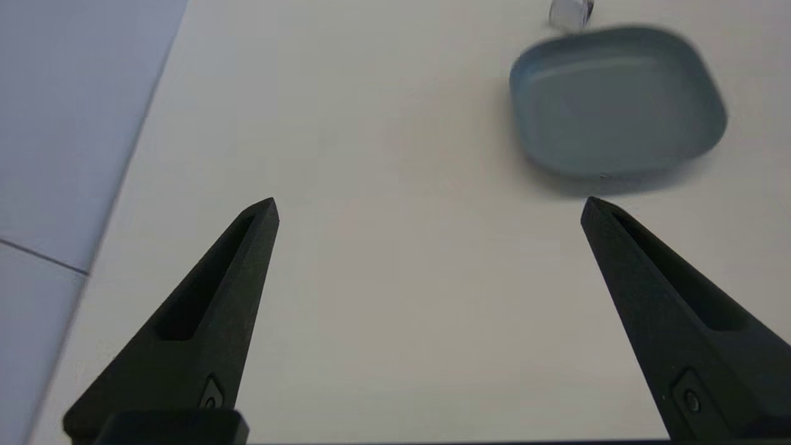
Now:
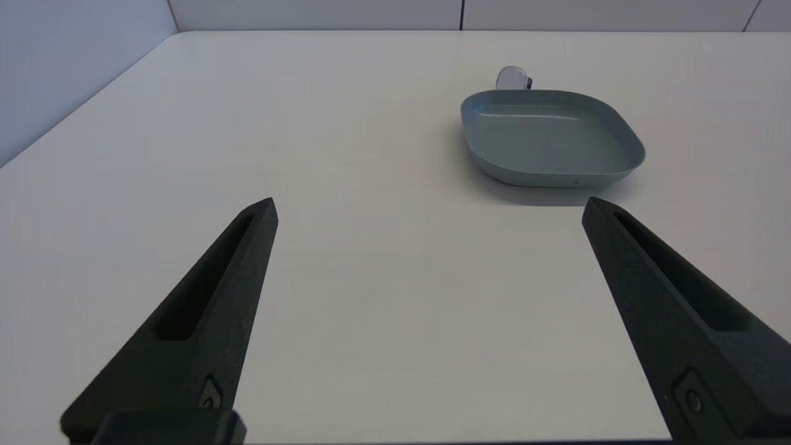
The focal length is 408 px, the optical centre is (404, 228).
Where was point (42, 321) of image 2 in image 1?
hidden
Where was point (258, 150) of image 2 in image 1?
[311, 155]
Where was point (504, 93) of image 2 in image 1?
[560, 43]
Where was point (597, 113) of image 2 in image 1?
[674, 57]
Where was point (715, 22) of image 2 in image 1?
out of view
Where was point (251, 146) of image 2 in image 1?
[303, 151]
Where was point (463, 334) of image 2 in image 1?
[522, 362]
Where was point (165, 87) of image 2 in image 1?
[206, 75]
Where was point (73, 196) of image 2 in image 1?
[172, 232]
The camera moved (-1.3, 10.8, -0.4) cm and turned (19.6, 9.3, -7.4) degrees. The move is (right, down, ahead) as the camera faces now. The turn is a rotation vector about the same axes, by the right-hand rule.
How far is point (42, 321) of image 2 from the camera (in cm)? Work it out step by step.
Match in image 1: hidden, so can't triangulate
Depth by eye ≈ 21.6 cm
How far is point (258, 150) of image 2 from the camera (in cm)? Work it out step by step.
Match in image 1: (311, 155)
Lens distortion: small
With the camera's turn undone = (311, 155) rotated by (-19.6, -9.3, 7.4) degrees = (240, 279)
Shift in y = 279 - 150 = 129 px
Pixels from centre = 279 - 228 = 51 px
Depth = (focal length · move down - pixels from centre · move ahead) / shift = (408 · 10.8 - 51 · (-0.4)) / 129 = (4406.4 - (-20.4)) / 129 = 4426.8 / 129 = 34.3 cm
